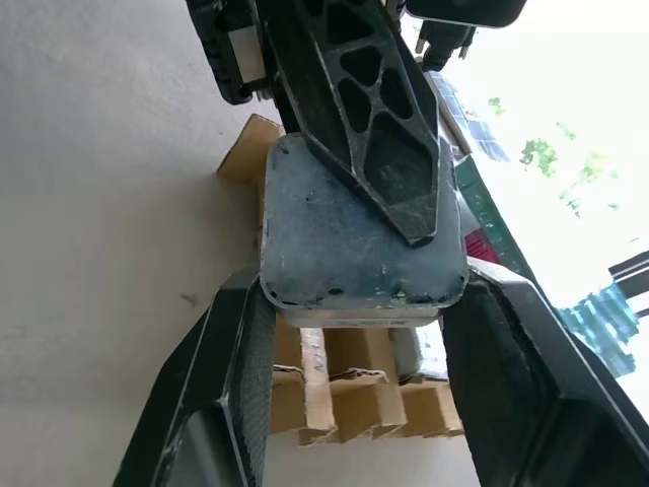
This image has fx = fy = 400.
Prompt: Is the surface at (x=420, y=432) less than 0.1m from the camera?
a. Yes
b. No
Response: b

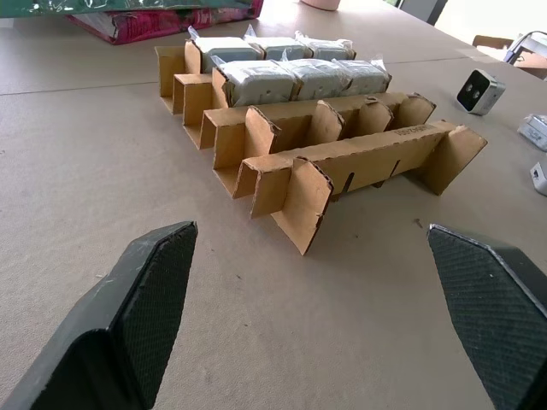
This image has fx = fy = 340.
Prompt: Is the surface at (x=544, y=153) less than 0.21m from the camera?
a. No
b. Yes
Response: a

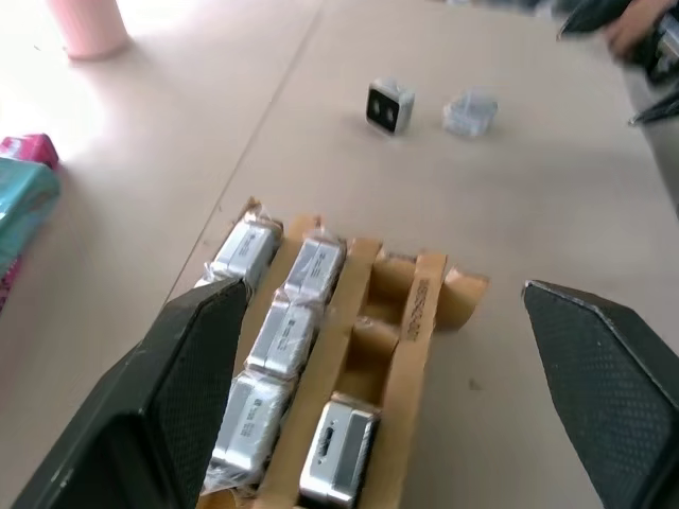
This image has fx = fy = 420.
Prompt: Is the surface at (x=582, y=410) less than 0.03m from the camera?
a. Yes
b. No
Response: b

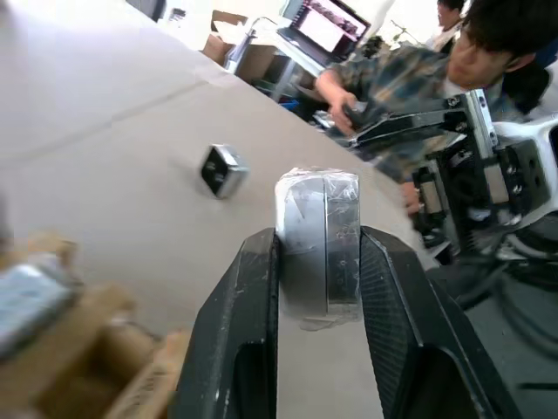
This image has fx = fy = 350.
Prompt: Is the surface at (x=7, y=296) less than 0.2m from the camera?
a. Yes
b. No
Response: a

